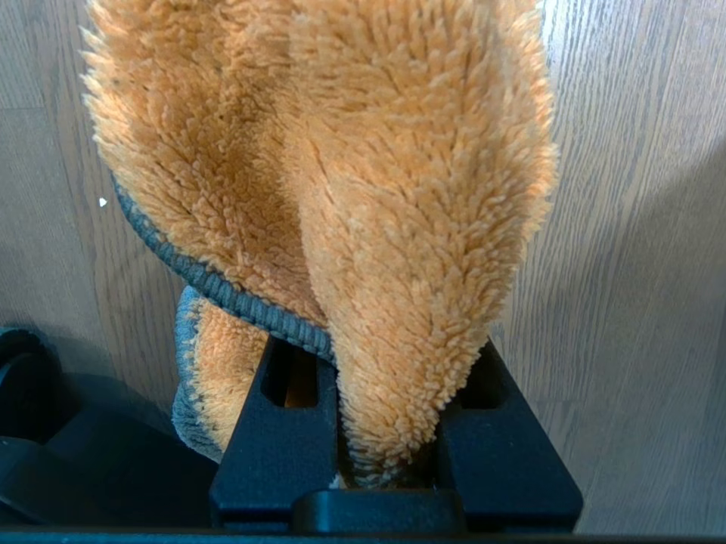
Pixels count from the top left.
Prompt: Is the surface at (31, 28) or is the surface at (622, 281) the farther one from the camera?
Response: the surface at (622, 281)

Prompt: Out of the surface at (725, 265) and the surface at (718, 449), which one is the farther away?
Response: the surface at (718, 449)

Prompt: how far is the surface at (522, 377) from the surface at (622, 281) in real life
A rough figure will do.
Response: 5 inches

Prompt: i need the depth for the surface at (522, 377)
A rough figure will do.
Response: 20 inches

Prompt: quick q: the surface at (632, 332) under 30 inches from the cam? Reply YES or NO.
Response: YES

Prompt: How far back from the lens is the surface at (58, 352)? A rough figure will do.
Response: 19 inches

